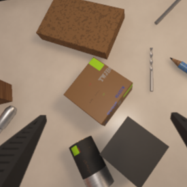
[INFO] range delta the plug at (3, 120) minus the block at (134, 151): 3 inches.
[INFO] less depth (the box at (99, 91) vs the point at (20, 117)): The box at (99, 91).
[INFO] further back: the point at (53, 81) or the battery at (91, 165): The point at (53, 81).
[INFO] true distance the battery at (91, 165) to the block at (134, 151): 2 inches.
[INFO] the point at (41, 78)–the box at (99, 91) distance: 4 inches.
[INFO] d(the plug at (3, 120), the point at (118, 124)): 7 inches.
